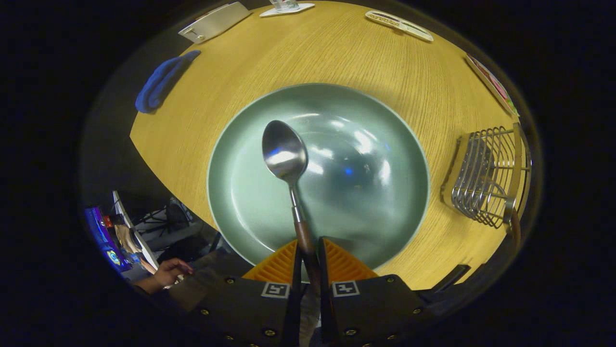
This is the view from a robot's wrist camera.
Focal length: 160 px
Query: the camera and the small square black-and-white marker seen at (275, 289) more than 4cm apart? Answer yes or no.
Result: yes
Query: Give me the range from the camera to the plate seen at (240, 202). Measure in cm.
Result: 15.1cm
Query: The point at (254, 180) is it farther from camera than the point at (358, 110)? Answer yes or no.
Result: yes
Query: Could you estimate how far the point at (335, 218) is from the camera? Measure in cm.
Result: 14.3cm
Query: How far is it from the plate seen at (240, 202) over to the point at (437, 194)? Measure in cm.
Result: 20.8cm
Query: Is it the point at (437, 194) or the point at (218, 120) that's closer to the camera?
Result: the point at (437, 194)
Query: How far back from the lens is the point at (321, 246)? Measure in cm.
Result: 12.7cm
